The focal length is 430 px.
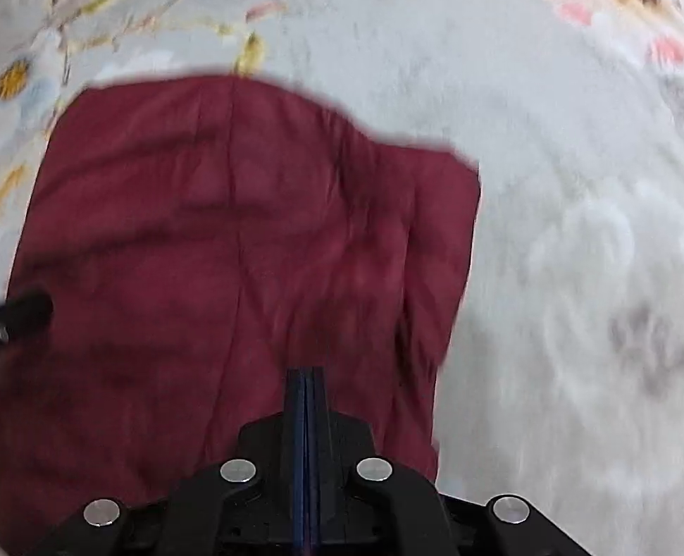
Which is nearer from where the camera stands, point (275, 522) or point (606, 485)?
point (275, 522)

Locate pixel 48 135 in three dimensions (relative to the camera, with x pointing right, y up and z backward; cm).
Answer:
(-31.2, 15.6, -37.5)

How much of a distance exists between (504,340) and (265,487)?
0.656ft

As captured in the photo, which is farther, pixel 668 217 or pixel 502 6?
pixel 502 6

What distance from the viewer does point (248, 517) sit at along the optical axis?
0.226ft

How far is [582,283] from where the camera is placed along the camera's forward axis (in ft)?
0.812

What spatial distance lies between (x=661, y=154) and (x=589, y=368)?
7.58 inches

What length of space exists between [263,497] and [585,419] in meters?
0.214

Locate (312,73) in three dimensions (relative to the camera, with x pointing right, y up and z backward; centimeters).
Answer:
(-2.3, 17.5, -34.5)

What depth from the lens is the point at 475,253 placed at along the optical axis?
268mm

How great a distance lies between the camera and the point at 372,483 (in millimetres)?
75

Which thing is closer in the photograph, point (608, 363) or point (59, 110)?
point (608, 363)

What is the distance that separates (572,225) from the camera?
0.863 feet

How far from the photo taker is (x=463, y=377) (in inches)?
9.39

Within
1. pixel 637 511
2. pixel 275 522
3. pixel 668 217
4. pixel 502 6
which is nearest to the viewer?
pixel 275 522

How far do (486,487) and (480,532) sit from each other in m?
0.166

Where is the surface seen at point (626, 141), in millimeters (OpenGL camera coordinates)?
(228, 107, -281)

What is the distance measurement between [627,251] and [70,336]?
347 mm

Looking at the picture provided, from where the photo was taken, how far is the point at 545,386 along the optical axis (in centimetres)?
22.8

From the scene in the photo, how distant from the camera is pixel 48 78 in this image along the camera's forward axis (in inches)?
16.30

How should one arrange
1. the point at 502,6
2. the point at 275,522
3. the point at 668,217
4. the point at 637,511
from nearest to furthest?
the point at 275,522 → the point at 637,511 → the point at 668,217 → the point at 502,6

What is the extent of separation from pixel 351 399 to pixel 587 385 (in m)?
0.143

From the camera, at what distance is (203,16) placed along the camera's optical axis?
391mm
